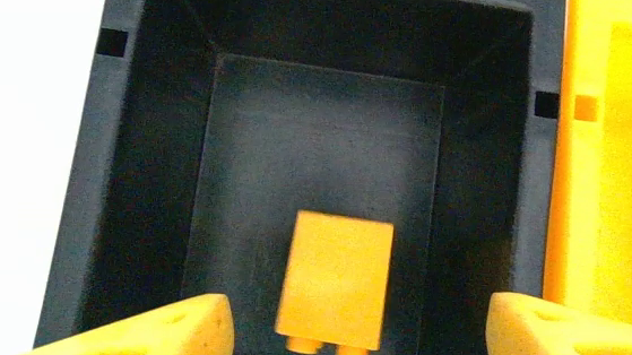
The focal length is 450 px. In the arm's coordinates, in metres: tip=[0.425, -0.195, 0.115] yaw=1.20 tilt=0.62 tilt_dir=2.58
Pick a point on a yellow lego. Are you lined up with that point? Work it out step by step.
Yellow lego: pixel (336, 289)
Going straight down, the gripper lands at: (335, 279)
Error right in the picture ≈ 0.000 m
Error up in the picture ≈ -0.003 m
Picture right, in the arm's axes = (cos(yaw), sin(yaw)) = (cos(1.20), sin(1.20)) = (0.362, 0.932)
Picture up, in the arm's axes = (-sin(yaw), cos(yaw)) = (-0.932, 0.362)
Move = error right · picture right + error up · picture up = 0.000 · (0.362, 0.932) + (-0.003) · (-0.932, 0.362) = (0.003, -0.001) m
New position = tip + move = (0.425, -0.195) + (0.003, -0.001) = (0.428, -0.196) m
Distance to move = √(0.003² + (-0.001)²) = 0.003 m
Lined up (within 0.02 m)? 0.003 < 0.02, so yes
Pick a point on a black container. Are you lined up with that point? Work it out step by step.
Black container: pixel (137, 161)
Going straight down, the gripper lands at: (335, 279)
Error right in the picture ≈ -0.056 m
Error up in the picture ≈ 0.037 m
Picture right, in the arm's axes = (cos(yaw), sin(yaw)) = (cos(1.20), sin(1.20)) = (0.362, 0.932)
Picture up, in the arm's axes = (-sin(yaw), cos(yaw)) = (-0.932, 0.362)
Move = error right · picture right + error up · picture up = -0.056 · (0.362, 0.932) + 0.037 · (-0.932, 0.362) = (-0.055, -0.039) m
New position = tip + move = (0.425, -0.195) + (-0.055, -0.039) = (0.370, -0.234) m
Distance to move = √((-0.055)² + (-0.039)²) = 0.067 m
Lined up (within 0.02 m)? 0.067 ≥ 0.02, so no
